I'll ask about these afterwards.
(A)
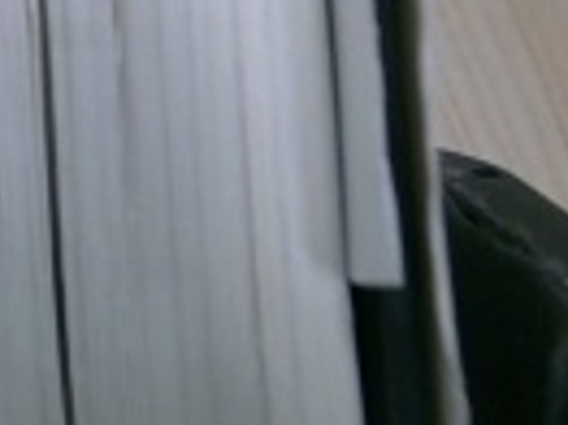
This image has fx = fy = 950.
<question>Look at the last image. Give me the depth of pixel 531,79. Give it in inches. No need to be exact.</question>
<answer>It's roughly 11 inches from the lens.</answer>
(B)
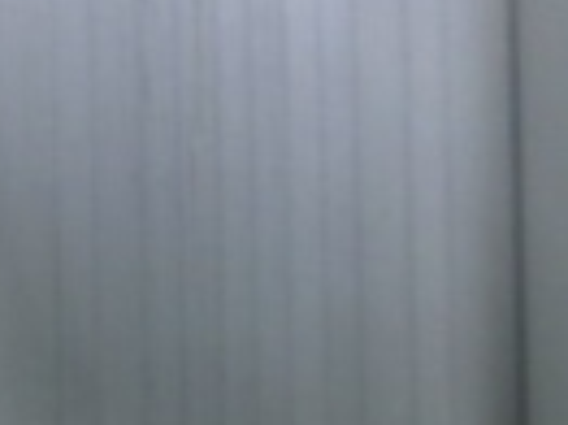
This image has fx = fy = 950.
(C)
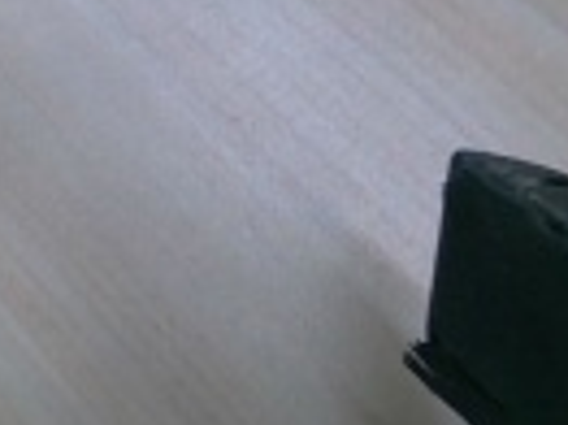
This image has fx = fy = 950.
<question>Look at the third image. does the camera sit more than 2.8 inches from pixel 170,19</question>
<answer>yes</answer>
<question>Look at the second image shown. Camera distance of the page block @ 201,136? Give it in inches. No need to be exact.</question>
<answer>Roughly 3 inches from the viewpoint.</answer>
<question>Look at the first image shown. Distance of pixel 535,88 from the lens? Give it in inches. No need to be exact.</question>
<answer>11 inches.</answer>
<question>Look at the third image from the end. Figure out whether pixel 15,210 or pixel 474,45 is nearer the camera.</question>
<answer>Pixel 15,210.</answer>
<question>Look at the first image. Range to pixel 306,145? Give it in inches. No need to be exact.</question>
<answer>3 inches from the camera.</answer>
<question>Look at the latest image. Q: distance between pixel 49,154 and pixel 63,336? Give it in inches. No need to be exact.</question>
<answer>Around 1 inch.</answer>
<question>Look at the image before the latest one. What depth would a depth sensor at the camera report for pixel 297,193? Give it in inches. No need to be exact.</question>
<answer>Estimated at 3 inches.</answer>
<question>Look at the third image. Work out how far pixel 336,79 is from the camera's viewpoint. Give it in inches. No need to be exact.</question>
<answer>Looks like 5 inches.</answer>
